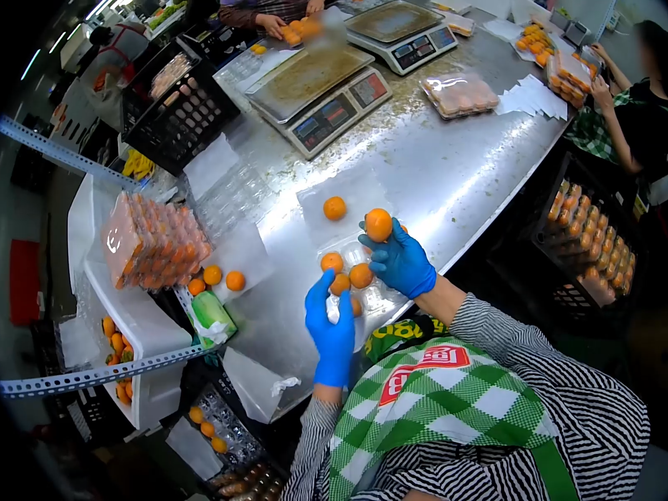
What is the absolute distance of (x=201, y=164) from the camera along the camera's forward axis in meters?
0.774

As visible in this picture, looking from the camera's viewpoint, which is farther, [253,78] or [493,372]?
[253,78]

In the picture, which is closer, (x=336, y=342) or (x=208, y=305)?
(x=336, y=342)

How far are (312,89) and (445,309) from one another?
0.641 meters

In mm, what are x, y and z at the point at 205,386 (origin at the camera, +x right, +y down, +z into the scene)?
(-364, 365, 567)

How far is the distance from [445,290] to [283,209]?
0.464 metres

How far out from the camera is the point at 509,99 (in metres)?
0.575

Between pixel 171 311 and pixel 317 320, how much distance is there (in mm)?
551

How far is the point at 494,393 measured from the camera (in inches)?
6.14

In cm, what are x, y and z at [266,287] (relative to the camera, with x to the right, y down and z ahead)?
(-17.9, 9.5, 64.9)

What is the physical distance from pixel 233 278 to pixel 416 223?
47.2cm

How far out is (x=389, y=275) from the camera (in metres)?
0.412

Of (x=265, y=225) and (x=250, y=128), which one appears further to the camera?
(x=250, y=128)

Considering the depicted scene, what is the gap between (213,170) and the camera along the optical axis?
754 millimetres

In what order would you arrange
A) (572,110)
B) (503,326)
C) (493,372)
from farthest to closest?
1. (572,110)
2. (503,326)
3. (493,372)

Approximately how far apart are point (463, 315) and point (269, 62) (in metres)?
1.077

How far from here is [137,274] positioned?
0.492 m

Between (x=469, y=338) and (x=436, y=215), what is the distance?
33.6 centimetres

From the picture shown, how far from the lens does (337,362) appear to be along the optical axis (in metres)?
0.353

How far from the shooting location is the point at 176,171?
769mm

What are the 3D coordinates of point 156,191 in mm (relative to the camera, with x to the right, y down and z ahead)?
(-693, -226, 796)

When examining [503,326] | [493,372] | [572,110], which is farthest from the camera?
[572,110]

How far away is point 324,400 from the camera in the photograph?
34.0 centimetres
